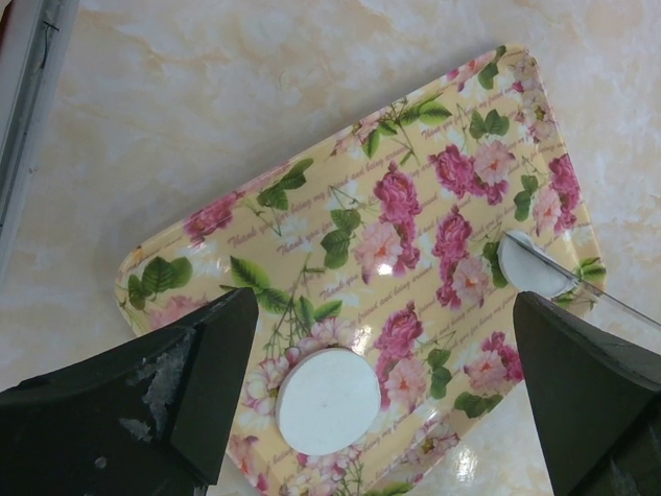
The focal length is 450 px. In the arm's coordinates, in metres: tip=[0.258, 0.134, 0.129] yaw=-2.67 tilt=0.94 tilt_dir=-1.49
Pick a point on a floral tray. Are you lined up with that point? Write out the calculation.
Floral tray: pixel (356, 235)
Going straight down, the gripper lands at: (287, 276)
Gap right in the image ≈ 0.042 m
Gap up in the image ≈ 0.022 m
Image right, in the arm's axes = (cos(yaw), sin(yaw)) = (cos(-2.67), sin(-2.67)) = (-0.891, -0.454)
Image up, in the arm's axes = (-sin(yaw), cos(yaw)) = (0.454, -0.891)
Move = gap right * image right + gap up * image up = 0.042 * (-0.891, -0.454) + 0.022 * (0.454, -0.891) = (-0.027, -0.039) m
New position = tip + move = (0.258, 0.134) + (-0.027, -0.039) = (0.231, 0.095) m
Length of the move = sqrt((-0.027)^2 + (-0.039)^2) = 0.047 m
Lined up (within 0.02 m)? 0.047 >= 0.02, so no
